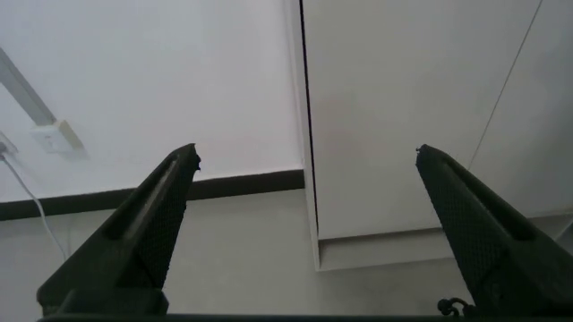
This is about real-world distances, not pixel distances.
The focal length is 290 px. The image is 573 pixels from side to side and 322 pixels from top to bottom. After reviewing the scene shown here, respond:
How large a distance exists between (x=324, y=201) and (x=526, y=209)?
0.427 metres

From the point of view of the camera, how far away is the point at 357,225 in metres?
0.581

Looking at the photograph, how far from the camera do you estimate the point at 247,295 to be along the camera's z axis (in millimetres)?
683

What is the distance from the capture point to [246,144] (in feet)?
2.572

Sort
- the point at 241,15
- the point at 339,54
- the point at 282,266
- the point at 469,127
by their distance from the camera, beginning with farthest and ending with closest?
the point at 282,266 → the point at 241,15 → the point at 469,127 → the point at 339,54

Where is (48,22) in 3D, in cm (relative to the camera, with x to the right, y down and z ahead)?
(-47.1, -28.0, 58.0)

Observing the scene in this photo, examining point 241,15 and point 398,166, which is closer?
point 398,166

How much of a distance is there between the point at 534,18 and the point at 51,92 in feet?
2.921

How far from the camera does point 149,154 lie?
0.790 metres

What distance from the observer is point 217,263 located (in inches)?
29.42

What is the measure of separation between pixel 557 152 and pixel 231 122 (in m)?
0.645

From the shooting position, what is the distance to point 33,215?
90.8cm

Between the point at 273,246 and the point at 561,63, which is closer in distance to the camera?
the point at 561,63

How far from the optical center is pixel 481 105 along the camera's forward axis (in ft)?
1.345

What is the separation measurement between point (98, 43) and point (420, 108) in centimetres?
63.7

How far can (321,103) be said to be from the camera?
38.5 cm

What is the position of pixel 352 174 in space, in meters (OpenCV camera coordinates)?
(0.111, 0.019, 0.483)

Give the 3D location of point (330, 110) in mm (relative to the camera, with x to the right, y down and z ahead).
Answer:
(61, -71, 394)

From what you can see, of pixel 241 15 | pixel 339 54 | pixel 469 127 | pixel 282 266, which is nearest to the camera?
pixel 339 54

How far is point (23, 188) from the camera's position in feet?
2.752

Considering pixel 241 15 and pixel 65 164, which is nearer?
pixel 241 15

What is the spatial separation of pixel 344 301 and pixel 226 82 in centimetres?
56.1

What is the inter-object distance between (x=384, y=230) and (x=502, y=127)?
0.918ft
